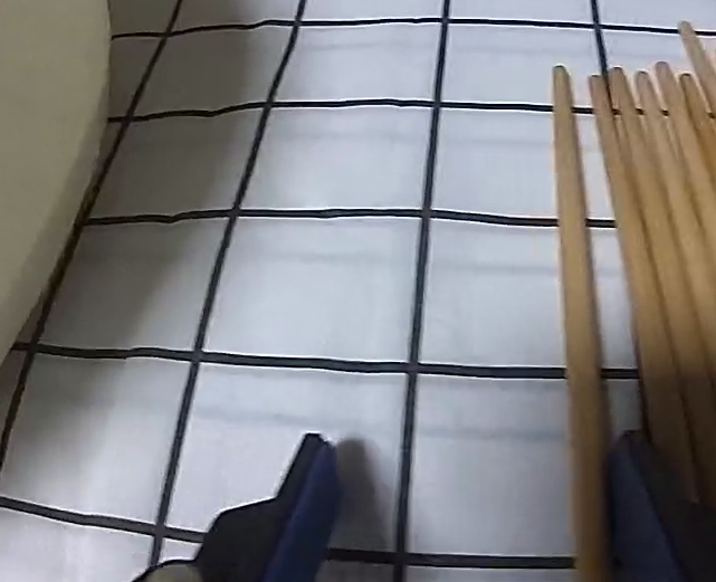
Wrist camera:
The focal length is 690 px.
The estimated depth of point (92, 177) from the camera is 6.8 inches.
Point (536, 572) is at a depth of 4.4 inches.
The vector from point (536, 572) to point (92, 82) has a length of 5.9 inches.
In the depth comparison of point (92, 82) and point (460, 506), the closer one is point (460, 506).
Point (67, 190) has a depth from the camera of 6.0 inches.
